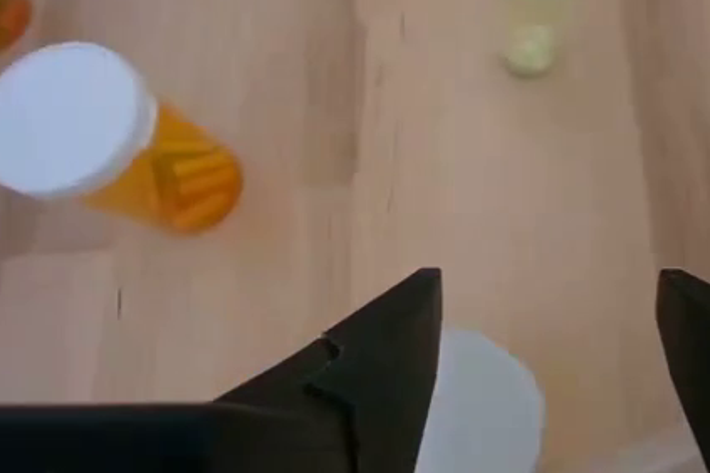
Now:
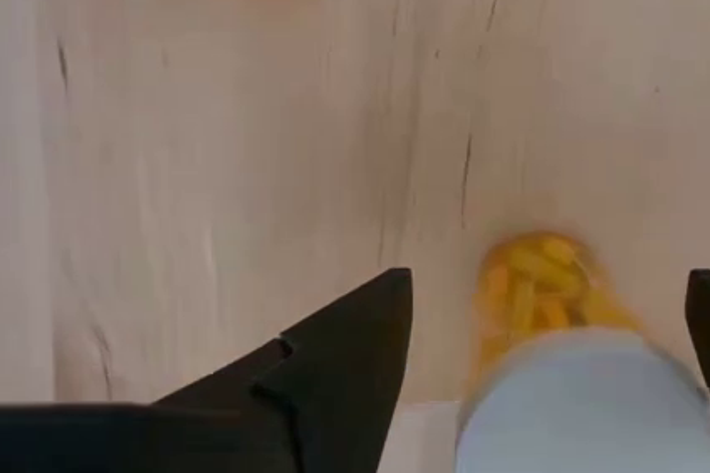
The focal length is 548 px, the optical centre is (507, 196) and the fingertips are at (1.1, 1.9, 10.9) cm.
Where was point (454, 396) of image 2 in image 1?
out of view
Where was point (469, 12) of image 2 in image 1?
[373, 226]
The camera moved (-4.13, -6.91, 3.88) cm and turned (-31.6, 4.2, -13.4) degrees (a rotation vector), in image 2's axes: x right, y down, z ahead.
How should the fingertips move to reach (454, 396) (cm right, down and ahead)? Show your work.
Match in image 1: out of view, so can't triangulate
Depth by eye ≈ 16.0 cm
Right of the camera = (x - centre x) × depth / focal length = (454 - 507) × 16.0 / 548 = -1.5 cm
Down from the camera = (y - centre y) × depth / focal length = (396 - 196) × 16.0 / 548 = 5.8 cm
Offset = (right, down, depth) - fingertips = (-1.5, 5.8, 16.0) - (1.1, 1.9, 10.9) = (-2.6, 3.9, 5.1) cm
Would closing now pinch that exact spot? no
